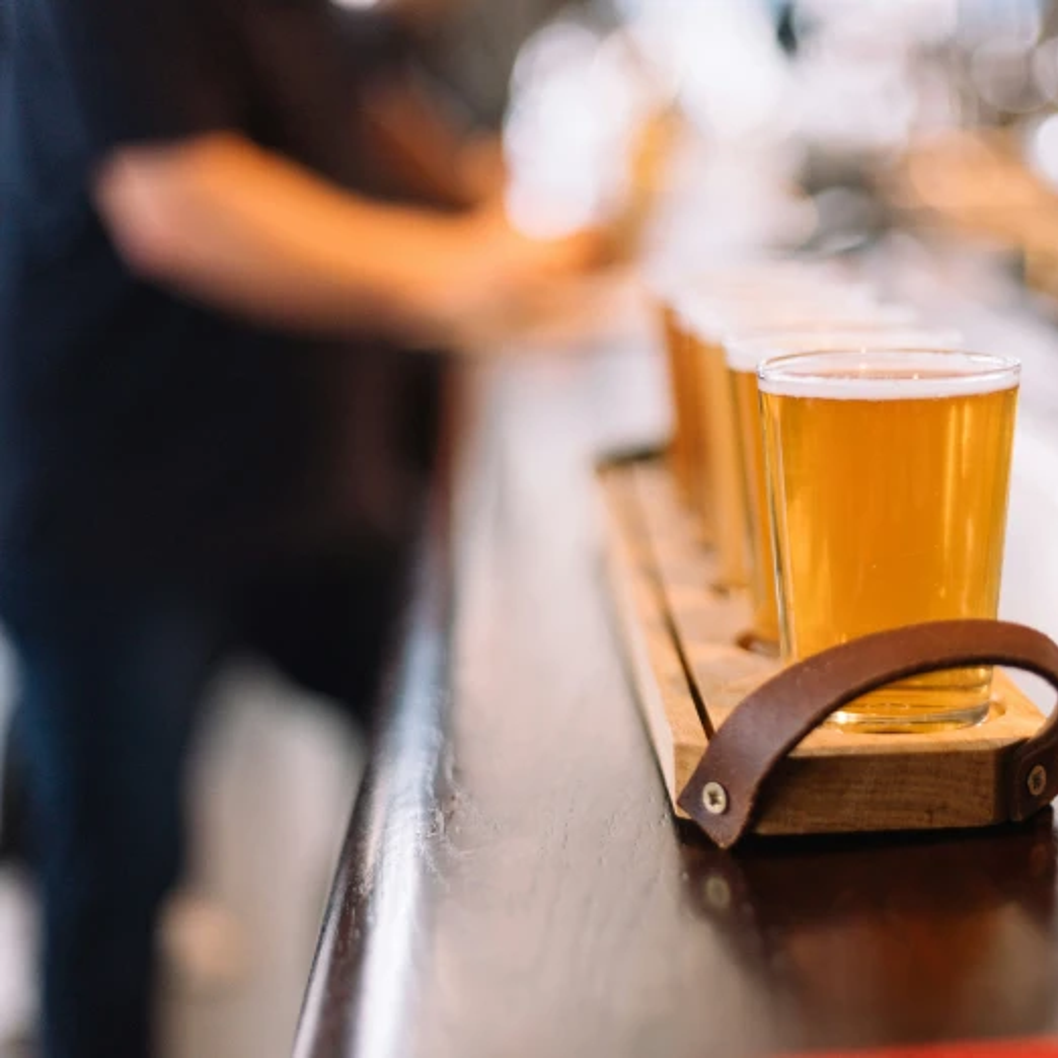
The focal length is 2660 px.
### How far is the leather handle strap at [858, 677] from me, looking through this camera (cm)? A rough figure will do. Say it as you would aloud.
Sixty-four centimetres

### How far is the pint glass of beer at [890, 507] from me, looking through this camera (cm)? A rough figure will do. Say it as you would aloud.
Sixty-seven centimetres

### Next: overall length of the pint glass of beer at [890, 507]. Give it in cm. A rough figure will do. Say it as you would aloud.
Ten centimetres

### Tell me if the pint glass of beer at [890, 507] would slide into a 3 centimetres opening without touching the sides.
No

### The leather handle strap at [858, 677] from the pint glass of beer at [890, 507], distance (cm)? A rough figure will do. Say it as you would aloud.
Five centimetres

